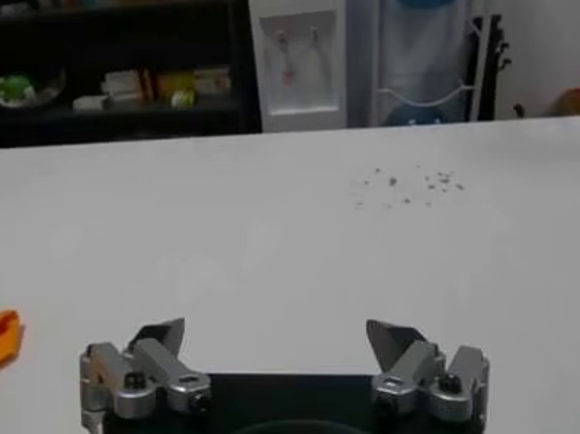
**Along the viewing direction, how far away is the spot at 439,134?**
2.1 feet

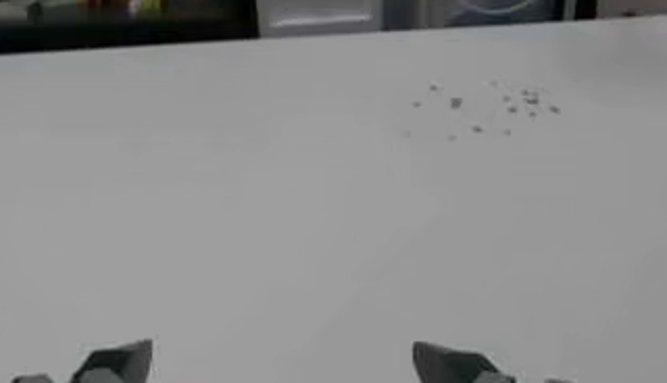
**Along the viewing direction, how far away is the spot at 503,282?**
1.2 feet

